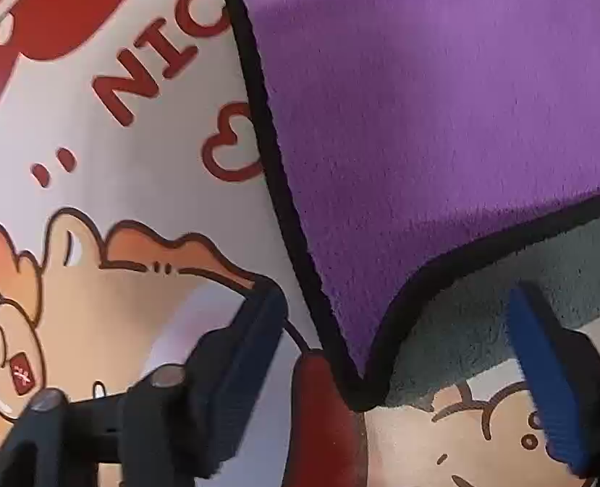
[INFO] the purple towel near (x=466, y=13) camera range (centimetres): 16
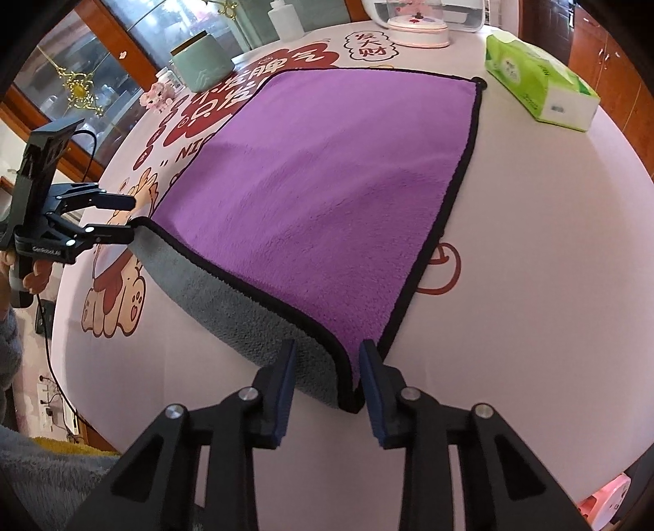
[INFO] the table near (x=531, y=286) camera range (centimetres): 12
